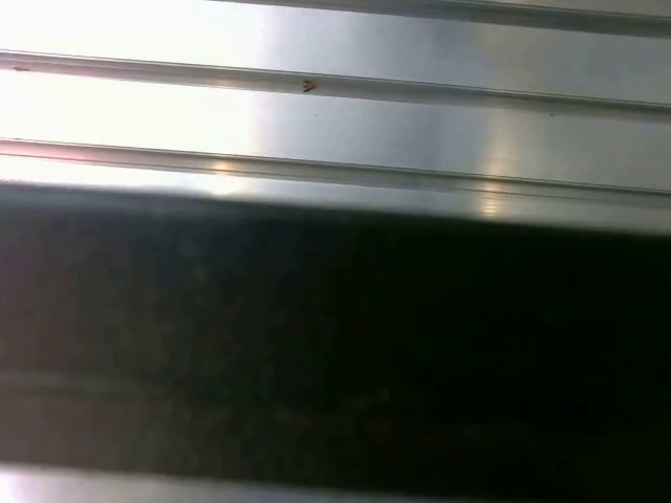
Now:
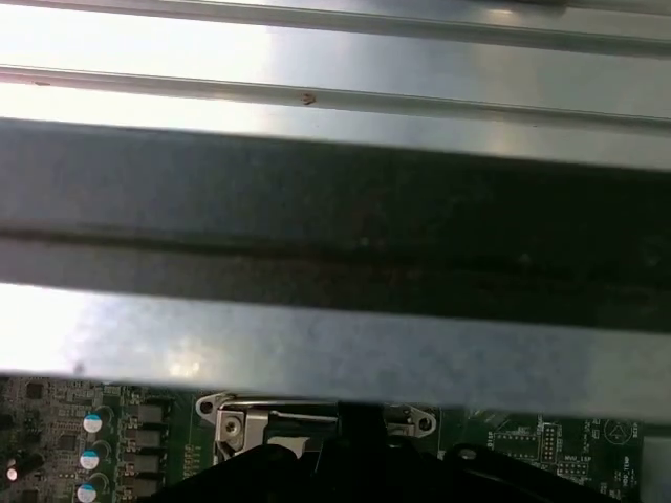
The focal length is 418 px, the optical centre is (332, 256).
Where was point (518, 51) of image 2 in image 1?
[526, 34]
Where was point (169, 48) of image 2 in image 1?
[165, 33]
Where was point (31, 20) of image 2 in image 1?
out of view
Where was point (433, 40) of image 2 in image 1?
[438, 22]
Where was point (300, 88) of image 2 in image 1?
[300, 74]
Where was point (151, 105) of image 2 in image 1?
[148, 92]
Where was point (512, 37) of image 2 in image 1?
[520, 18]
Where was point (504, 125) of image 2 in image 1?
[511, 111]
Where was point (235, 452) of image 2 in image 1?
hidden
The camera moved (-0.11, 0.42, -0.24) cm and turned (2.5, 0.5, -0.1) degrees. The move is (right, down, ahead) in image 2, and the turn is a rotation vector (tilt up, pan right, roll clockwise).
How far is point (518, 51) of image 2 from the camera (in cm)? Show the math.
In image 1: (526, 34)
Lens distortion: small
With the camera's turn undone = (526, 34) rotated by (-2.5, -0.5, 0.1) degrees = (518, 58)
Shift in y = 58 - 51 = 7 px, too small to triangulate
Estimated depth ~ 20.9 cm
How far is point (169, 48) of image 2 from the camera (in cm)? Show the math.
In image 1: (165, 33)
Lens distortion: small
With the camera's turn undone = (165, 33) rotated by (-2.5, -0.5, 0.1) degrees = (165, 55)
Shift in y = 55 - 48 = 7 px, too small to triangulate
Estimated depth ~ 20.6 cm
